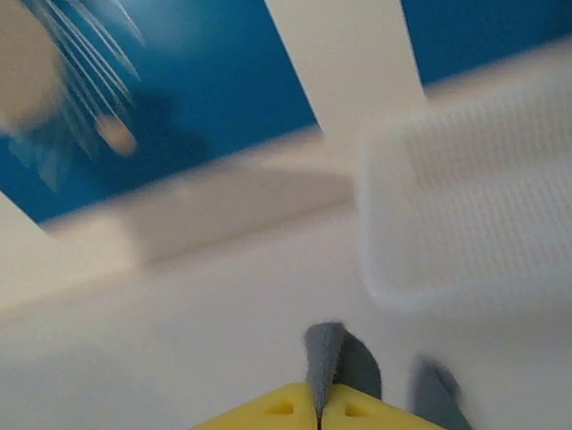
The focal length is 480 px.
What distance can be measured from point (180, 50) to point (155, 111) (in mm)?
81

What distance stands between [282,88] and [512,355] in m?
0.360

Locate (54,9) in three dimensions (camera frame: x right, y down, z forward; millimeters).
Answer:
(-226, -201, 489)

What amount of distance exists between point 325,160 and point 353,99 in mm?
88

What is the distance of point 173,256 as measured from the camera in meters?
0.716

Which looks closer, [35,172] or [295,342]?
[295,342]

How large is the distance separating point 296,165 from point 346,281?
0.161 metres

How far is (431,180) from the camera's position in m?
0.585

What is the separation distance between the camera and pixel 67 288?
764 millimetres

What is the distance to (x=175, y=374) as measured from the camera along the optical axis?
0.557m

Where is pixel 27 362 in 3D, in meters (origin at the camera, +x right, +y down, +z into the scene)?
(-0.365, 0.209, 0.685)

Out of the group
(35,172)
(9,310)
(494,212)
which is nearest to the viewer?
(494,212)

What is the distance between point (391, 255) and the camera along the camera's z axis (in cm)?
46.2

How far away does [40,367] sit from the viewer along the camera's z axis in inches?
26.27

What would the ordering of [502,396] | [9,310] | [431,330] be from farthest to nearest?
[9,310]
[431,330]
[502,396]

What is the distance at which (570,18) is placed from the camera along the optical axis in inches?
18.99

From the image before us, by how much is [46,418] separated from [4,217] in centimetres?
27.3

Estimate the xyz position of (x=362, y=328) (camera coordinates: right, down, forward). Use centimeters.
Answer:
(8.1, 12.0, 49.6)

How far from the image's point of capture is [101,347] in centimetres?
64.4

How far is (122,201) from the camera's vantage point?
0.649m

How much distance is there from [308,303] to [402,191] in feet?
0.570

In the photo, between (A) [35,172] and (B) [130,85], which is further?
(A) [35,172]

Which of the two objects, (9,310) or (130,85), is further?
(9,310)
